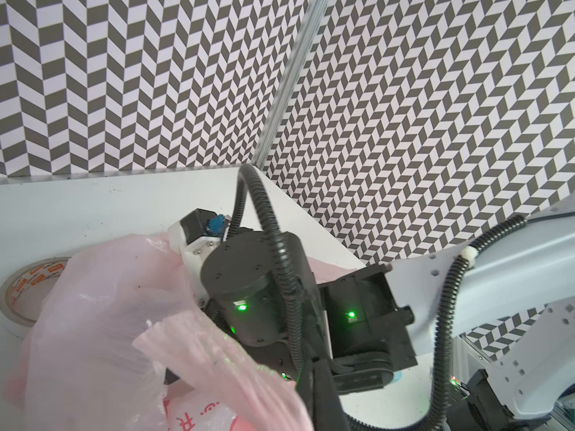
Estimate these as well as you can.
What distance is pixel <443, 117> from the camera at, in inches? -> approx. 21.6 inches
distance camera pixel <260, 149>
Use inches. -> approx. 31.6 inches
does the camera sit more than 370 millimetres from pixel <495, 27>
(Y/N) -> Y
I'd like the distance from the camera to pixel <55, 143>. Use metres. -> approx. 0.414 metres
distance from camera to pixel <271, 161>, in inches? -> approx. 32.3 inches
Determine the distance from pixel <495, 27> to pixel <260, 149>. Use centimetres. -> approx. 61.3 centimetres
